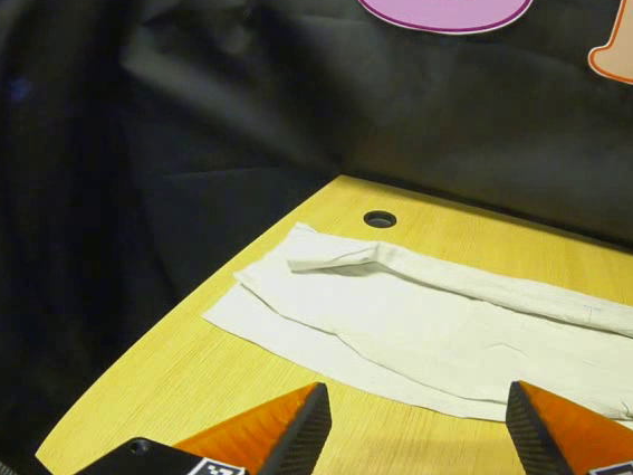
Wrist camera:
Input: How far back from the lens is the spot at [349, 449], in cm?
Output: 25.7 centimeters
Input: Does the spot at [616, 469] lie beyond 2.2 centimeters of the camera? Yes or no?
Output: Yes
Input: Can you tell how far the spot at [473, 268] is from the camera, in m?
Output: 0.445 meters
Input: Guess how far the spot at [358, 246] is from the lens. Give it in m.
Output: 0.479 meters
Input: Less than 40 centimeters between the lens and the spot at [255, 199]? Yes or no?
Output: No
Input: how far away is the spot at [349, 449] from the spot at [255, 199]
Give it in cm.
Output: 56.1 centimeters
